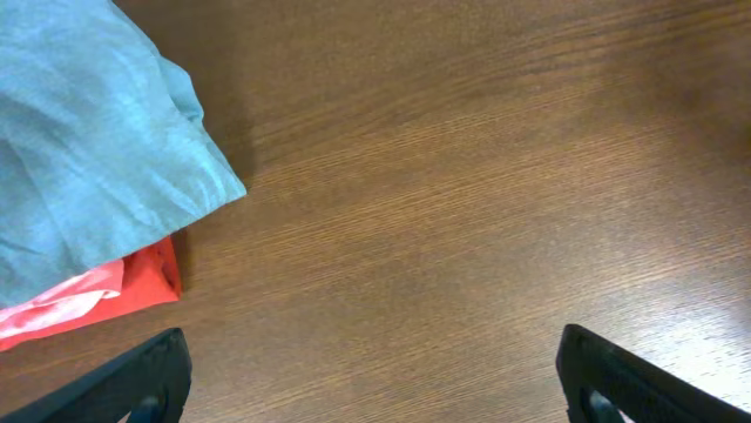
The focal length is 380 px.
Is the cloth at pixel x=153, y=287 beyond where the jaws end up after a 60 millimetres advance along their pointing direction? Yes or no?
Yes
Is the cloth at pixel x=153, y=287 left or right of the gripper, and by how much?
Just about 151 millimetres left.
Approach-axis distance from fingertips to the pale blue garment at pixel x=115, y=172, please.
Looks like 132 millimetres.
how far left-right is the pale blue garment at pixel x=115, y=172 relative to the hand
148 millimetres left, roughly.
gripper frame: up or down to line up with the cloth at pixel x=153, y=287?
Move the gripper down.
